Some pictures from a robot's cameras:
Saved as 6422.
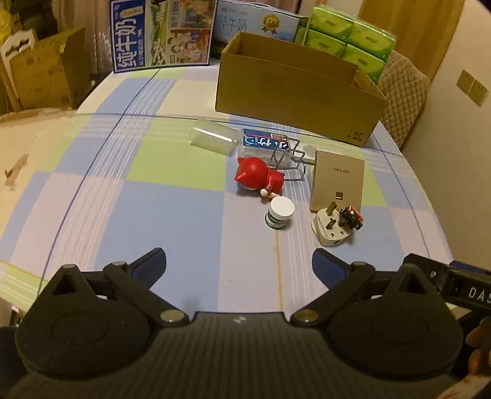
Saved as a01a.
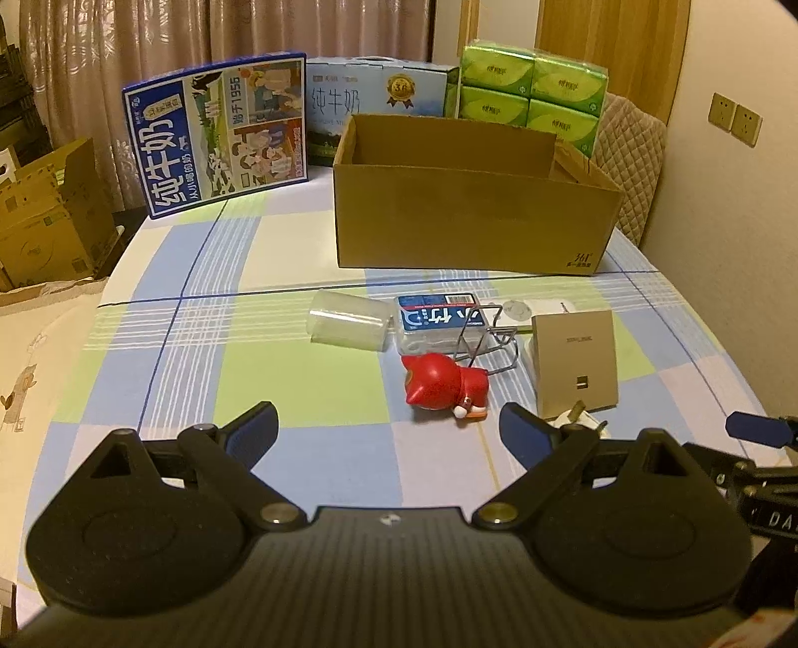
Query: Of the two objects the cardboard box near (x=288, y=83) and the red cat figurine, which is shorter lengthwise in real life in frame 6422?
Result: the red cat figurine
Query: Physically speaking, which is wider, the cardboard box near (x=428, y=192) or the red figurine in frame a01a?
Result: the cardboard box
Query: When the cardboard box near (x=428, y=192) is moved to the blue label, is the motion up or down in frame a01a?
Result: down
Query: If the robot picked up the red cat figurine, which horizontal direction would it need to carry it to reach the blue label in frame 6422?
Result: left
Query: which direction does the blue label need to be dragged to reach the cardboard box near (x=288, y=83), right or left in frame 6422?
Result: right
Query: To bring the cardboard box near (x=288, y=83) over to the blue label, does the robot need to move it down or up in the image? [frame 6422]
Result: up
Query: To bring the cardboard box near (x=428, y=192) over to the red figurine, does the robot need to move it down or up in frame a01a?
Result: down
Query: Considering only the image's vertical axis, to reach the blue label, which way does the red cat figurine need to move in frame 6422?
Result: up
